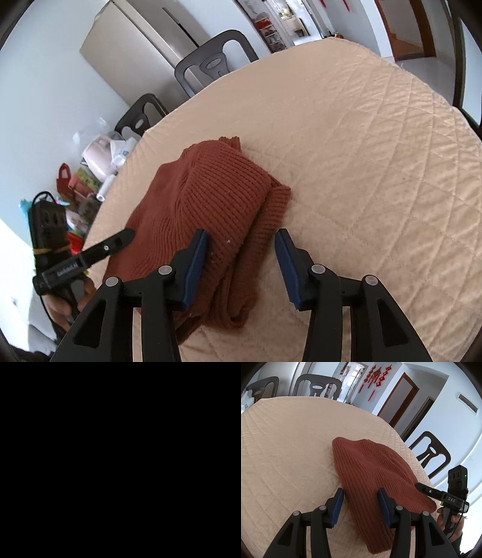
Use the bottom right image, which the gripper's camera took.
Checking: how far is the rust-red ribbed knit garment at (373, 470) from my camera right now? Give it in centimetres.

That's 16.4 centimetres.

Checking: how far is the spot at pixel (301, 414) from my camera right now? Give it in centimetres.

That's 25.7 centimetres.

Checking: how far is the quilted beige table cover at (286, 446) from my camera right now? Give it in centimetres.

That's 15.2 centimetres.

